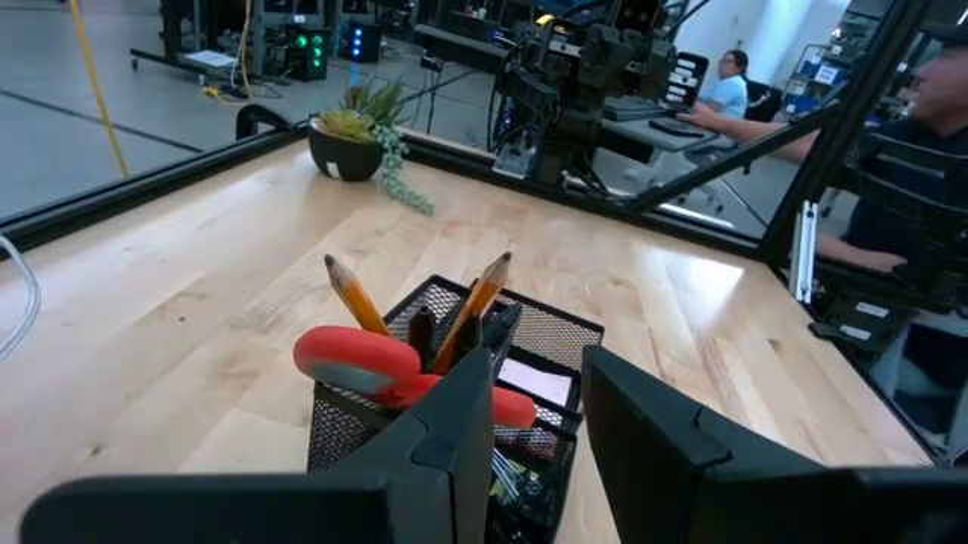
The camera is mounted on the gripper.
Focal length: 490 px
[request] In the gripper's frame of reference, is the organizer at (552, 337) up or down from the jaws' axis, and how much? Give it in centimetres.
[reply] down: 10.5cm
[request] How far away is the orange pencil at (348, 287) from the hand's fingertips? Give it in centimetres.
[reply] roughly 7.0cm
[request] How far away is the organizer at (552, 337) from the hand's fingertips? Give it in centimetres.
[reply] roughly 24.6cm
